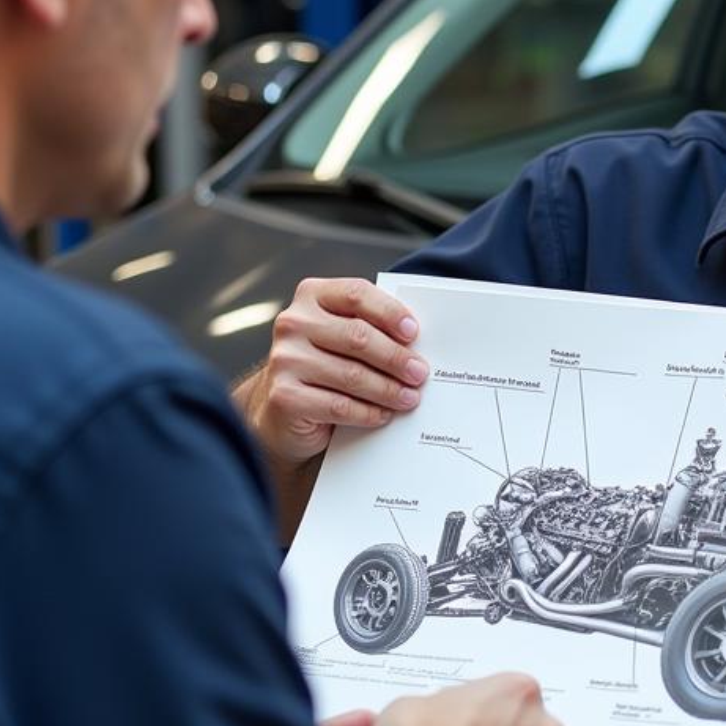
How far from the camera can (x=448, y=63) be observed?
3616 millimetres

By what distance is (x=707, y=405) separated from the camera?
177 cm

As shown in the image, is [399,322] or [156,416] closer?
[156,416]

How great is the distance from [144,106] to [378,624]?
23.6 inches

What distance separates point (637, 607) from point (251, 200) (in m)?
1.82

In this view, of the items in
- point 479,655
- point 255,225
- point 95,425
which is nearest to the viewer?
point 95,425

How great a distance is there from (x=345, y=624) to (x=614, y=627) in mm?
188

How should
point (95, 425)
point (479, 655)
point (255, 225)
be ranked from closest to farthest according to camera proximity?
point (95, 425)
point (479, 655)
point (255, 225)

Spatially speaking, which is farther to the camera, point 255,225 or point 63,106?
point 255,225

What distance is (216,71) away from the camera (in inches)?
150

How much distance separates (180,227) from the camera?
3.41 meters

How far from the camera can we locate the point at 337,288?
186 centimetres

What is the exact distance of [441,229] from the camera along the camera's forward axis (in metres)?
3.14

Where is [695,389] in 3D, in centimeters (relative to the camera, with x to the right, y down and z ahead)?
(24, 2, 177)

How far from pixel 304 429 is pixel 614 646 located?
31 cm

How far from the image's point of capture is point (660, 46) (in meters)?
3.83

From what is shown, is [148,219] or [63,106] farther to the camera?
[148,219]

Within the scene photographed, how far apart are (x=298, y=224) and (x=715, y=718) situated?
177 cm

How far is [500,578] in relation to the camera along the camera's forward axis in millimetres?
1725

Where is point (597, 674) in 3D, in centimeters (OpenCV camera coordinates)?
(16, 21, 165)

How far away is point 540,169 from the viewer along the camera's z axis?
208 cm

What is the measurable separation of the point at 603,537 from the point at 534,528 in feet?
0.16

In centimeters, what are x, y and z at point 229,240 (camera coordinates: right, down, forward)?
(-18, -16, 331)
